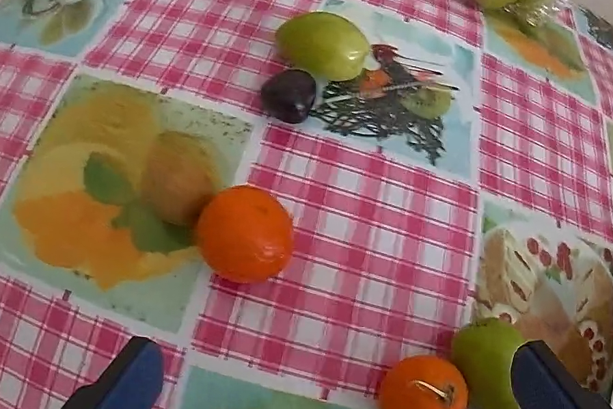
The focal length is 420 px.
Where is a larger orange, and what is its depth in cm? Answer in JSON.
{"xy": [244, 233], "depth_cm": 16.0}
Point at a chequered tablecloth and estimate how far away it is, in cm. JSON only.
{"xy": [382, 229], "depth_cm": 21.1}
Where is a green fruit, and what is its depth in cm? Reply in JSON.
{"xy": [487, 368], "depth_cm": 16.4}
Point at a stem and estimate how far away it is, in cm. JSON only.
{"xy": [447, 394], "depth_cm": 15.3}
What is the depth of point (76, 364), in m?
0.149
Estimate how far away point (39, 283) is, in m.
0.158
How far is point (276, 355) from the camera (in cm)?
17.4
